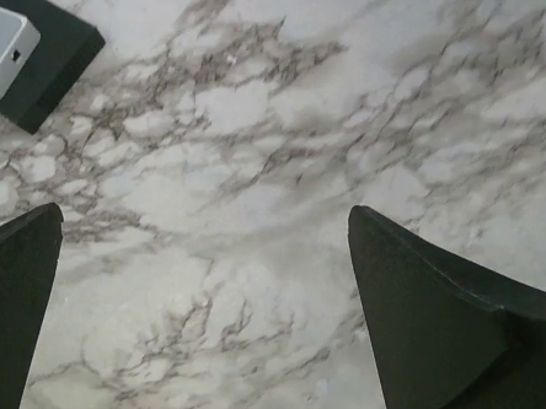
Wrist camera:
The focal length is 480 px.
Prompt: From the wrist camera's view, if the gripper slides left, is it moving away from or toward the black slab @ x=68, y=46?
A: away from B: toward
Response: B

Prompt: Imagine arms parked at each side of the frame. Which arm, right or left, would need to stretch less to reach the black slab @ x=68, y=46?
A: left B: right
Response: A

